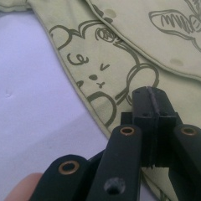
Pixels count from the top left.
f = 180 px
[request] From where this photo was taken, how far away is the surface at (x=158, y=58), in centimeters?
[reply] ~12.7 centimeters
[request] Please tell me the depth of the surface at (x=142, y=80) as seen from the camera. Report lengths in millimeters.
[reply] ~116 millimeters
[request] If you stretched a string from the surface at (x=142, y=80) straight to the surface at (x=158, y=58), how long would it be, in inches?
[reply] ~1.0 inches
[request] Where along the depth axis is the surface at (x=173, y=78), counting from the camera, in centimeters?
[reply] ~12.0 centimeters
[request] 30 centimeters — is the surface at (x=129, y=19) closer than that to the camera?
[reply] yes
